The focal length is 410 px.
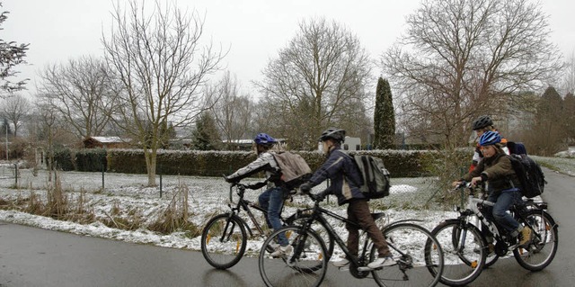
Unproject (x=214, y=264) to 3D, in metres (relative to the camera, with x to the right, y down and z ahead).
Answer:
(-0.91, 1.51, 5.15)

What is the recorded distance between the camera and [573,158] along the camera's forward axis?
1243 inches

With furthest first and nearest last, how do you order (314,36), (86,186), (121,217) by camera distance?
(314,36) → (86,186) → (121,217)

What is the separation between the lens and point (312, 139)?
76.4 feet

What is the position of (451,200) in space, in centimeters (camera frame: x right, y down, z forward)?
(370, 128, 934)

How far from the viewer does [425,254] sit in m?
4.27

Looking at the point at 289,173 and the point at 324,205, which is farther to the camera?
the point at 324,205

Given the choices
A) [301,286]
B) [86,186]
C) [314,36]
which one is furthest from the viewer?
[314,36]

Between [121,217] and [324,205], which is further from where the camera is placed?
[324,205]

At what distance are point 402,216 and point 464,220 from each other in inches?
152

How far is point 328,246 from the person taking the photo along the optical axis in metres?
4.49

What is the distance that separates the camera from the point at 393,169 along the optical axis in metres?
20.8

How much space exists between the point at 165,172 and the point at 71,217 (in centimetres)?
1411

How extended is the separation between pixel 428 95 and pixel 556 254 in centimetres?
885

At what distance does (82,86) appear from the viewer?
141 feet

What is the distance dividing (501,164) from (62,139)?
40.7 meters

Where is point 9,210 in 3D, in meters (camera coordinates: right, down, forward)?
(-6.82, 1.65, 10.16)

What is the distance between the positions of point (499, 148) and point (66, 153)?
32141 mm

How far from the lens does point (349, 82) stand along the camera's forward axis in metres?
32.1

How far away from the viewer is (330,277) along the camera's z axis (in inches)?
186

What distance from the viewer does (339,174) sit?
4.14 meters

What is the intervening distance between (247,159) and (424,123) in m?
11.1

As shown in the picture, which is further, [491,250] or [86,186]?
[86,186]
